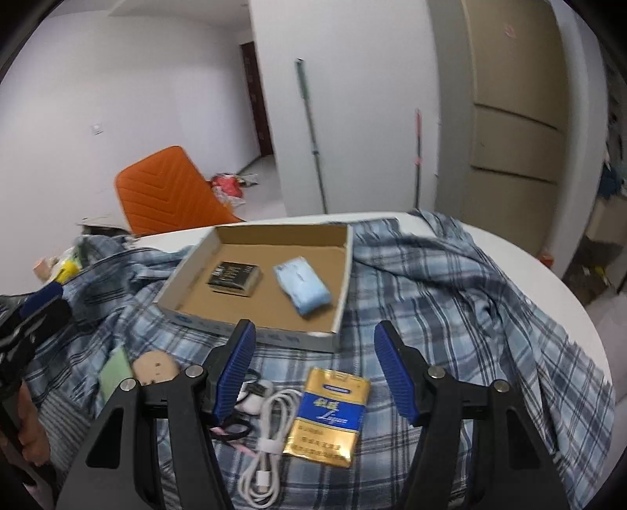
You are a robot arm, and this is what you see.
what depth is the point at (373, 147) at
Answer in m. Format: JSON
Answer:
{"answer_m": 1.200}
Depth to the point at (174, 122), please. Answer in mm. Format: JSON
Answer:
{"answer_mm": 1871}
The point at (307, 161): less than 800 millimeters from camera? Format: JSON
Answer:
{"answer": false}
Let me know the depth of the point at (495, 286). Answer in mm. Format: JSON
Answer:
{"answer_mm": 216}
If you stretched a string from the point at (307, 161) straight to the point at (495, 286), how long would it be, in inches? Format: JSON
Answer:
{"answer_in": 50.7}
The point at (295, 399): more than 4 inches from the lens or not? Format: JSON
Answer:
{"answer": true}
